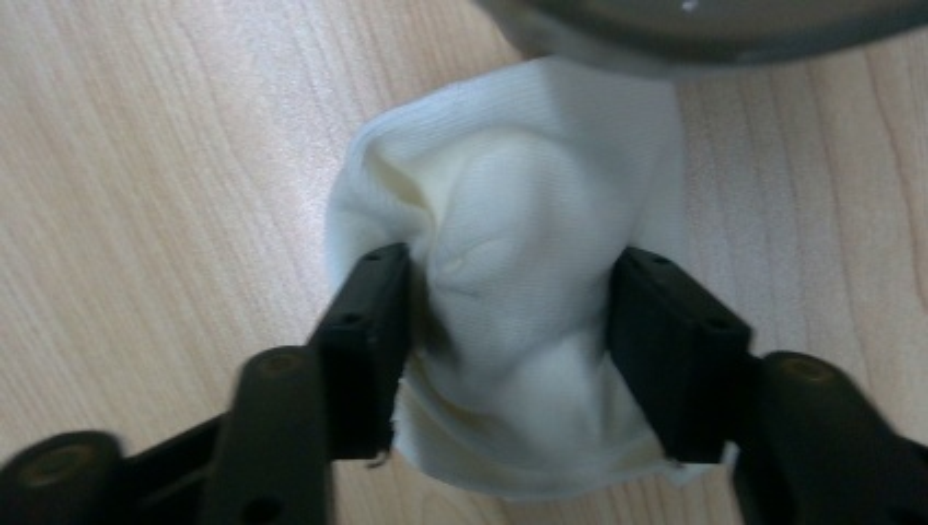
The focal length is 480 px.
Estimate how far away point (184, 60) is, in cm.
10.2
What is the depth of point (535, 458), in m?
0.097
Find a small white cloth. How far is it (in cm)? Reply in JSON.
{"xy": [517, 173], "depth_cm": 8.1}
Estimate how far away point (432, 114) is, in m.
0.086
